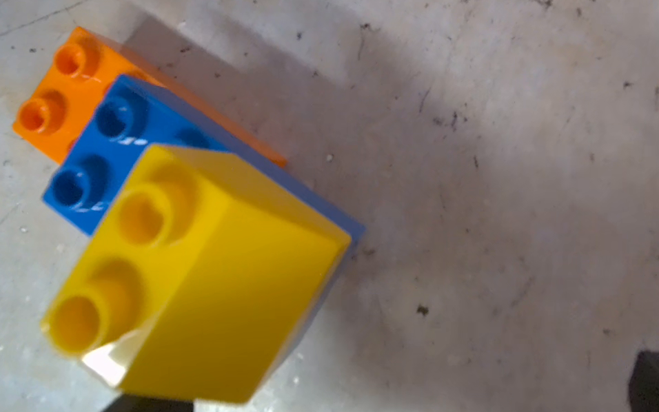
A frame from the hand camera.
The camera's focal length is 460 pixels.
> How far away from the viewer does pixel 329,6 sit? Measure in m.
0.14 m from the camera.
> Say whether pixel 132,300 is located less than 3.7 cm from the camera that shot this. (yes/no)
No.
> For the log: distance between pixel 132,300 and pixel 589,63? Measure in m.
That's roughly 0.13 m.
